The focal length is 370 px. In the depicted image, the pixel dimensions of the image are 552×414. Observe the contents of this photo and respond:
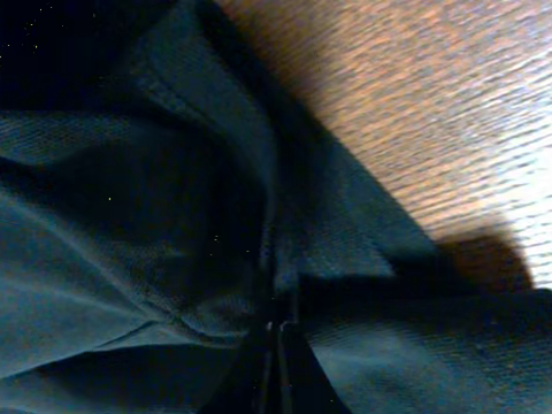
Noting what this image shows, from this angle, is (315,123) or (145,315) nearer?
(315,123)

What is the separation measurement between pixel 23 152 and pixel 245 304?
7.2 centimetres

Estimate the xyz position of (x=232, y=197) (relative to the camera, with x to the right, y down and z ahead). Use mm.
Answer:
(-11, -3, 96)

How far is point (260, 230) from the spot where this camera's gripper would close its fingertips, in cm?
2.9

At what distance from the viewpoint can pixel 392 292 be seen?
0.320 feet

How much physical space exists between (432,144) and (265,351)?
57mm

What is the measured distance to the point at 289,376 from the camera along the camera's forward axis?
6.5 centimetres

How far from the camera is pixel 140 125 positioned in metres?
0.091

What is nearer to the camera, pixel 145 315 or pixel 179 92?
pixel 179 92

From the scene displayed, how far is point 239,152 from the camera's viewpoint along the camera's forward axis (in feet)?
0.296

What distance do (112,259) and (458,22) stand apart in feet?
0.327

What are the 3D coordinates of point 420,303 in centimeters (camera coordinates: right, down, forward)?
(3.7, 2.4, 9.5)

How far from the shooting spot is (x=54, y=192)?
0.100 metres

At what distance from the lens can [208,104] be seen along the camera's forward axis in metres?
0.086

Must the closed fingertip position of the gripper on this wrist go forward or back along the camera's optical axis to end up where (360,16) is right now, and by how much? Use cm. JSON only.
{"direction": "back", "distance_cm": 2.0}

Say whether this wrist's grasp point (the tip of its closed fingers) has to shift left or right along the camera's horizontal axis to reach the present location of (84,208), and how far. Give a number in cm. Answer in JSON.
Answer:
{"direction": "left", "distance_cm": 5.1}

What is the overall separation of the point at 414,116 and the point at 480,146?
0.015m

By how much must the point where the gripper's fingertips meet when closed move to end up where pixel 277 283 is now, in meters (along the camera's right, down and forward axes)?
(0.001, -0.014, 0.006)

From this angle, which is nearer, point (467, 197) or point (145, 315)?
point (467, 197)

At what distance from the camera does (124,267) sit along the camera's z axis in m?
0.103

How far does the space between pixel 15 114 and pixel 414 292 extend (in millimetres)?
111

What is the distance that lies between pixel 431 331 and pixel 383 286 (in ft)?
0.050

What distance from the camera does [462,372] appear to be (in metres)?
0.089

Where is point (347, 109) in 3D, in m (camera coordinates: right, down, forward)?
(0.016, -0.022, 0.085)

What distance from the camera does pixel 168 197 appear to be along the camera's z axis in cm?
9.6
